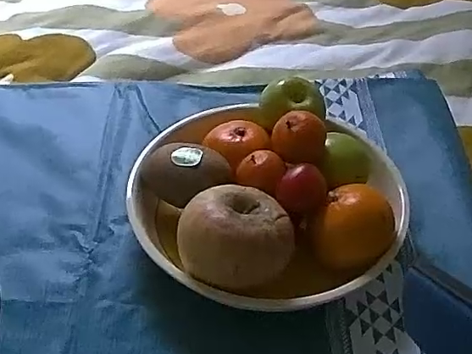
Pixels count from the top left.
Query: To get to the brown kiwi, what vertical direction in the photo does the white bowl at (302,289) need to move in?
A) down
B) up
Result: B
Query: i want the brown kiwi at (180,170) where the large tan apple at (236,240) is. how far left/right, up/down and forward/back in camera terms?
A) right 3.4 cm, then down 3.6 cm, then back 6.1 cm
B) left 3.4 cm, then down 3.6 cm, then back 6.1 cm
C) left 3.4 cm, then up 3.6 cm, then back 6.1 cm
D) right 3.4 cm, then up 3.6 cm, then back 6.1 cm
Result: A
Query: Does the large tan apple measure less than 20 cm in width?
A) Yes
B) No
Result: A
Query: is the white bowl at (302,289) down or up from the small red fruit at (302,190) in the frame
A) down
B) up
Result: A
